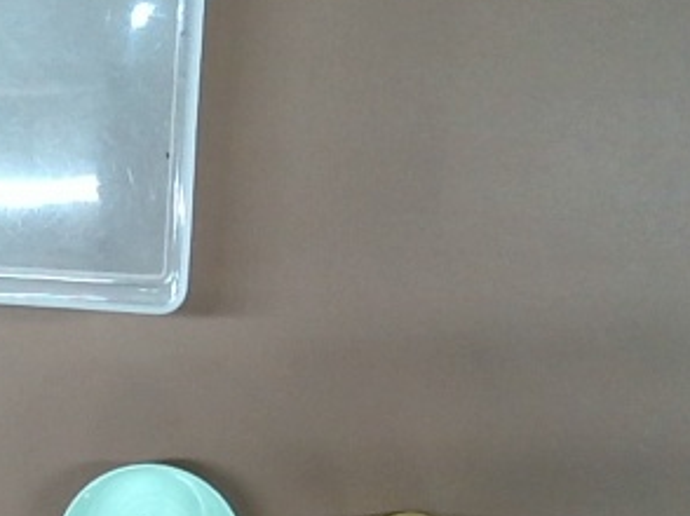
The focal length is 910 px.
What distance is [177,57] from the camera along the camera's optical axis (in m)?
0.585

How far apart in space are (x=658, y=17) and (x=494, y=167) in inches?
5.36

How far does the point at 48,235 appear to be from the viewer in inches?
22.62

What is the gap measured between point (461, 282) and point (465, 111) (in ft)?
0.356

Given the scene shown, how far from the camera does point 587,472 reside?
2.072 feet

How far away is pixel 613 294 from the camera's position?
631 mm

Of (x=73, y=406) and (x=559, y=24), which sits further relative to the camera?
(x=559, y=24)

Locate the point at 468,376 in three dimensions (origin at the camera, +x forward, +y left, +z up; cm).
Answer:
(61.8, -8.0, -8.0)

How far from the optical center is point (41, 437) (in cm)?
57.6

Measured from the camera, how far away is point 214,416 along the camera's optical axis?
59.4cm

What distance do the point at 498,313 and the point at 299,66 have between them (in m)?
0.205

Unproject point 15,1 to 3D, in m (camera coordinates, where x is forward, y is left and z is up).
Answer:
(0.570, 0.206, 0.161)

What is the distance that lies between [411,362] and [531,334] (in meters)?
0.081

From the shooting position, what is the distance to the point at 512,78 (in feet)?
2.030

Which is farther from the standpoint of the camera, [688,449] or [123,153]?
[688,449]

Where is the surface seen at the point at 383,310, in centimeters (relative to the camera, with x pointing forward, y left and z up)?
(60.9, -2.4, -3.6)

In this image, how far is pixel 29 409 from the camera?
57.4 centimetres

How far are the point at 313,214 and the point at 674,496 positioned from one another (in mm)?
312

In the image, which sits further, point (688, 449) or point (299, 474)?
point (688, 449)

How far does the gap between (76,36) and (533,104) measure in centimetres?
29.3

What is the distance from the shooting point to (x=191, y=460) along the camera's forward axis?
1.942ft
